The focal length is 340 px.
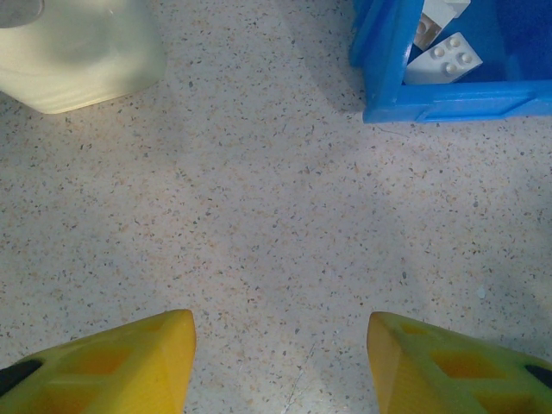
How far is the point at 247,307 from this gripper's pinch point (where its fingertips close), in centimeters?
17.1

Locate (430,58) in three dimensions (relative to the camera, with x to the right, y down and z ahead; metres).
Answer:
(0.124, -0.119, 0.267)

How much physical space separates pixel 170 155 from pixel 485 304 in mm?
278

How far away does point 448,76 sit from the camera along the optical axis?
0.266 m

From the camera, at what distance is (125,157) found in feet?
0.881

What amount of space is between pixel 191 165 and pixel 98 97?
0.297 feet

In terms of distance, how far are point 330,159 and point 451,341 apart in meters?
0.215

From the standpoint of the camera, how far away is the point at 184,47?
28.4cm

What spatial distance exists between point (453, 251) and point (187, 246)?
21.2cm

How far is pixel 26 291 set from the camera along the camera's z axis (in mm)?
251

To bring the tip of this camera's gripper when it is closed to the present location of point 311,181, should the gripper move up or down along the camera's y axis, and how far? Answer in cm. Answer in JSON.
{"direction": "up", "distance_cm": 5.4}

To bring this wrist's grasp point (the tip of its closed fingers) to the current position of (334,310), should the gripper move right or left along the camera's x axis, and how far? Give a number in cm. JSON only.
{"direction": "right", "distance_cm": 4.4}

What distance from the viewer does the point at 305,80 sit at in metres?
0.284

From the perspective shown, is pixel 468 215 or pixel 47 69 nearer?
pixel 47 69

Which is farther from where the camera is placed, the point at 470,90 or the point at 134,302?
the point at 134,302

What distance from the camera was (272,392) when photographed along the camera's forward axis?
24.8 centimetres

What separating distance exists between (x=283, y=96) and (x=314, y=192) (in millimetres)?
86

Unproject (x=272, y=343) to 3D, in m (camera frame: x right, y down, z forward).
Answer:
(-0.002, 0.104, 0.253)

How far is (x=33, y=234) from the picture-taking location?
25.7 cm

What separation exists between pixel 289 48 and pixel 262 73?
0.108 feet

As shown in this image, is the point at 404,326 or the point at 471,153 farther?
the point at 471,153

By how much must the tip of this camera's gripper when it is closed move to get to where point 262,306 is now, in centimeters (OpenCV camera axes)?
(-1.1, 4.2, 16.4)

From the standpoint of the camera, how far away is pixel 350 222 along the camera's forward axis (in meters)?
0.269

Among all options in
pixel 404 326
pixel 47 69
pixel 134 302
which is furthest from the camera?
pixel 134 302

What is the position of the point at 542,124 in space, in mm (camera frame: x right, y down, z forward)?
(231, -71, 287)

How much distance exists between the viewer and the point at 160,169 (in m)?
0.268

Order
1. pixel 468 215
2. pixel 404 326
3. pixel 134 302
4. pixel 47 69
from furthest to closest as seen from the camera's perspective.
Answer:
pixel 468 215 → pixel 134 302 → pixel 47 69 → pixel 404 326
